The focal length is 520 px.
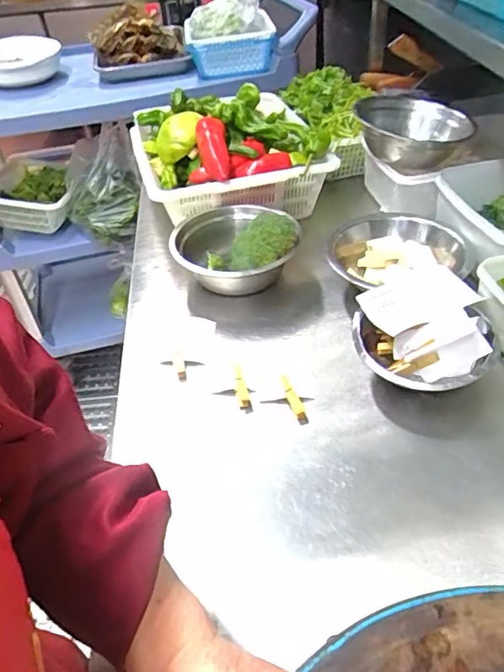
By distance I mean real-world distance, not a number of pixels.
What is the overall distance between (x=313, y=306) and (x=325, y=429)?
0.684ft

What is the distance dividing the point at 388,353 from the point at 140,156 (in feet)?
1.751

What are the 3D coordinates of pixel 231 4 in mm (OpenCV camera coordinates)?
(-52, -836, 1317)

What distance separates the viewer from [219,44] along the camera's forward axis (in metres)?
1.283

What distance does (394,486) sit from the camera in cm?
50.1

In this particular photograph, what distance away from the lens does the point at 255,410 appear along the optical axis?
22.59 inches

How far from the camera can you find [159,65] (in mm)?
1326

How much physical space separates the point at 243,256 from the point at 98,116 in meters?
0.800

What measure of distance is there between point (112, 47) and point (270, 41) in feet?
1.463

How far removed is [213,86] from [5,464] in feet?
4.365

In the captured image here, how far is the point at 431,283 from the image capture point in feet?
2.050

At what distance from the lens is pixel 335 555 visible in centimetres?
45.4

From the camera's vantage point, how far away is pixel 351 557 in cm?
45.3

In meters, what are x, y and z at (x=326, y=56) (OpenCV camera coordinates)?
(0.215, -0.806, 1.503)

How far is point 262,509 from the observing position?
0.483 metres

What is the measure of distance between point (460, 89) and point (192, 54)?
0.716 meters

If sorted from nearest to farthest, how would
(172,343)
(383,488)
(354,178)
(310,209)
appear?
(383,488) < (172,343) < (310,209) < (354,178)

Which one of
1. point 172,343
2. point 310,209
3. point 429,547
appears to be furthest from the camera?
point 310,209

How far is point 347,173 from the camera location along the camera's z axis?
0.960 meters

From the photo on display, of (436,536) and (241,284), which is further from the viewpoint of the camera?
(241,284)

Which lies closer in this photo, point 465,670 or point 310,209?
point 465,670

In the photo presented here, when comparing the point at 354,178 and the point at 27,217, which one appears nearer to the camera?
the point at 354,178

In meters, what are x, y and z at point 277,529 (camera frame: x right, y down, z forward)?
(0.023, 0.174, 0.469)
